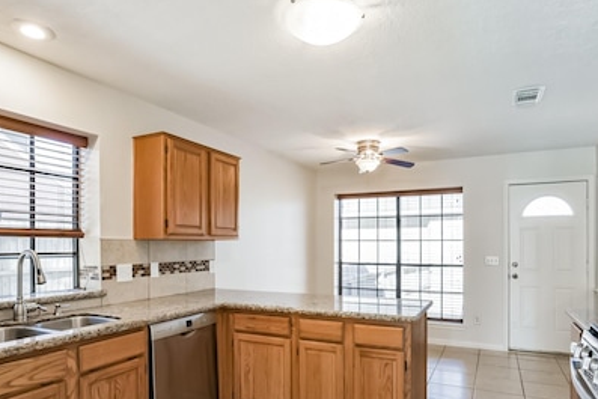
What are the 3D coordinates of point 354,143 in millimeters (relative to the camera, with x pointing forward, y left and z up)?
(4492, -613, 585)

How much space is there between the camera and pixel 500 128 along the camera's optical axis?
12.9 ft

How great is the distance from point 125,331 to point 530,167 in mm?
4703

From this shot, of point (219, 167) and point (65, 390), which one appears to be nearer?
point (65, 390)

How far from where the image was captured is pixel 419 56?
251 cm

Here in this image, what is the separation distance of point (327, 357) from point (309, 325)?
237mm

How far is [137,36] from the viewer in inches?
91.6

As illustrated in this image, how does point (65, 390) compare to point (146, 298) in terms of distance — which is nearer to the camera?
point (65, 390)

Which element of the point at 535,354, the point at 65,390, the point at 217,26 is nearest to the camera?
the point at 65,390

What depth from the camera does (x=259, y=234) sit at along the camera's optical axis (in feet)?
15.4

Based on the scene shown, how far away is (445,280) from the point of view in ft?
17.2

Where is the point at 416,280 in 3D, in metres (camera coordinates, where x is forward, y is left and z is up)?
(5.41, -1.62, -1.14)

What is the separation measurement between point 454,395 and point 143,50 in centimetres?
356

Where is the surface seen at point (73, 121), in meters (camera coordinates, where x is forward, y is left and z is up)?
(2.79, 1.52, 0.51)

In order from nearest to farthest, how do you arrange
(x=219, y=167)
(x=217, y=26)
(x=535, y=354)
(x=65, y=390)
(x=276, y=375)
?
(x=65, y=390) → (x=217, y=26) → (x=276, y=375) → (x=219, y=167) → (x=535, y=354)

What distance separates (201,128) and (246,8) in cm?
202

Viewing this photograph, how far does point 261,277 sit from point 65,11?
10.6 ft

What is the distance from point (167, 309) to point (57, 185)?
3.78 ft

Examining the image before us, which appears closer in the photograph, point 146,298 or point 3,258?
point 3,258

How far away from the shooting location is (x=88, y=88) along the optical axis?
9.51ft

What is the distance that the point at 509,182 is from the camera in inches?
193

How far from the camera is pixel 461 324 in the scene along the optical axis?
4.98m

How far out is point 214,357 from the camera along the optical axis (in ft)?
9.28
